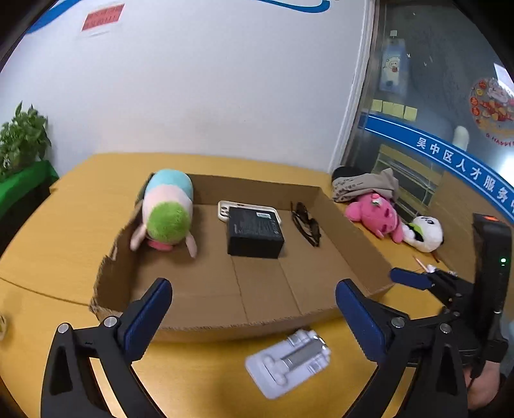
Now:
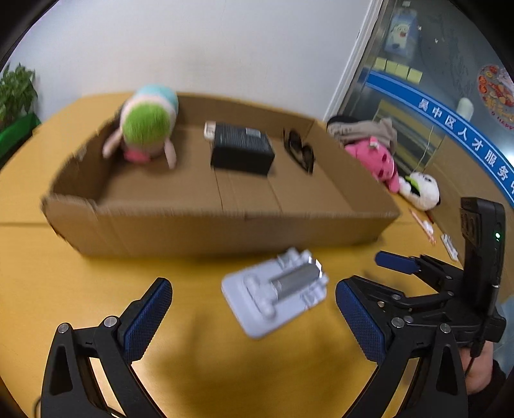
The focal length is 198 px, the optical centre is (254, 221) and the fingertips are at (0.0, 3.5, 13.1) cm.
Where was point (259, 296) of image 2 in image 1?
[274, 371]
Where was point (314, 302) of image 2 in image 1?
[318, 369]
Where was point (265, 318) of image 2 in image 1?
[279, 385]
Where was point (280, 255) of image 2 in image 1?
[290, 337]
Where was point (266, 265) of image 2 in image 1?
[280, 345]
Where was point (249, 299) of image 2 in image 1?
[267, 373]
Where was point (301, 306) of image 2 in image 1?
[308, 373]
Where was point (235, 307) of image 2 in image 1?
[256, 379]
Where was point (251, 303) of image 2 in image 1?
[268, 376]
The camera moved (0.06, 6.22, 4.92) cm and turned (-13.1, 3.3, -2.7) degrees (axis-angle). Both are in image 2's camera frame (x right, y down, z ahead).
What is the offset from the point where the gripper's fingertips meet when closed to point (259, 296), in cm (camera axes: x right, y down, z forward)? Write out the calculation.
Same point in image 1: (274, 371)
Lens distortion: too large to triangulate
Estimated depth ≈ 16.2 cm
Right of the camera ≈ 0.5 cm
Down from the camera ≈ 6.5 cm
Offset = (right, down, depth) - fingertips = (0.5, 6.5, 16.2) - (0.0, 3.5, 13.1) = (0.5, 3.0, 3.1) cm
Between the fingers? no
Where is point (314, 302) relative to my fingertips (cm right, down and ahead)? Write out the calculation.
Same point in image 1: (318, 369)
Lens distortion: too large to triangulate
Estimated depth ≈ 18.5 cm
Right of the camera ≈ 6.2 cm
Down from the camera ≈ 8.3 cm
Offset = (right, down, depth) - fingertips = (6.2, 8.3, 18.5) - (0.0, 3.5, 13.1) = (6.2, 4.8, 5.4) cm
Between the fingers? no
